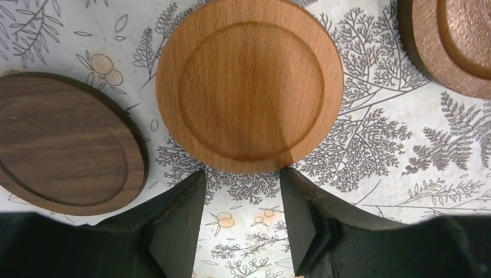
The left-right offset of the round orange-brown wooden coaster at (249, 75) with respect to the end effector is 0.4 cm right.
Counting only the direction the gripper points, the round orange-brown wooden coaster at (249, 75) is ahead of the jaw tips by 1.5 cm.
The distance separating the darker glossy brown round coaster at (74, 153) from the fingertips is 9.3 cm.
